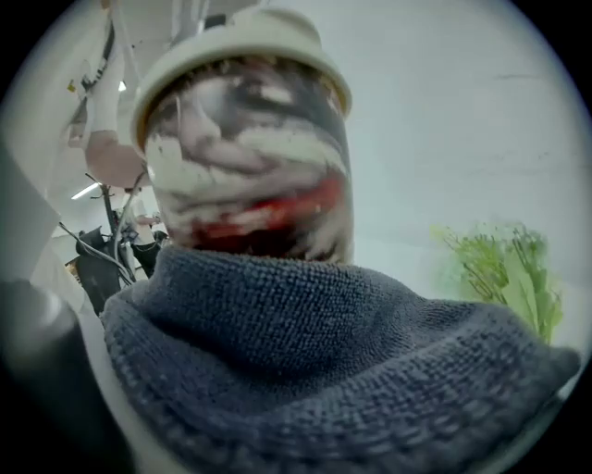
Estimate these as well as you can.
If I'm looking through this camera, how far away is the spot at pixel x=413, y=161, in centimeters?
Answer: about 21.6 centimeters
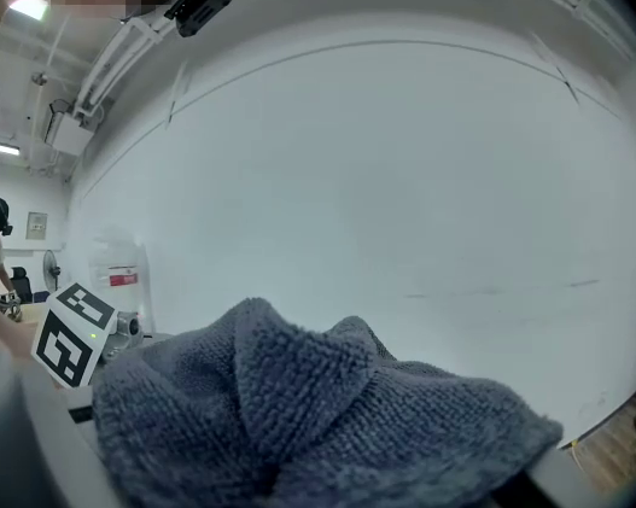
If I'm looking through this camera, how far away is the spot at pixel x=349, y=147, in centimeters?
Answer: about 56.4 centimeters
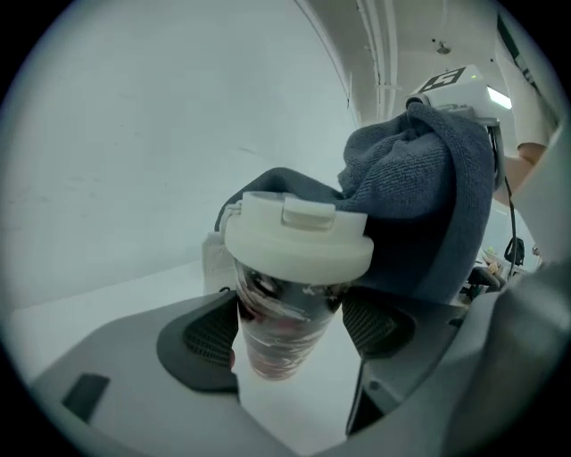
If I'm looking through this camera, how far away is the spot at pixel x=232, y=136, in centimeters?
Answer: about 34.2 centimeters
